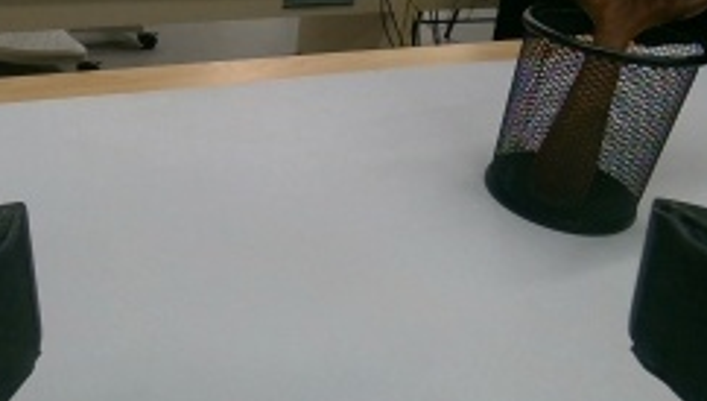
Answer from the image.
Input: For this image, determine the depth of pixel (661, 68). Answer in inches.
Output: about 11.8 in
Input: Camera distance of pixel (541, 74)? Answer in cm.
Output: about 32.5 cm
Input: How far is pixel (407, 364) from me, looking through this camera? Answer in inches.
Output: about 9.7 in
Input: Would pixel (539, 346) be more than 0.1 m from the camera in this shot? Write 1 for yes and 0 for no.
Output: 1
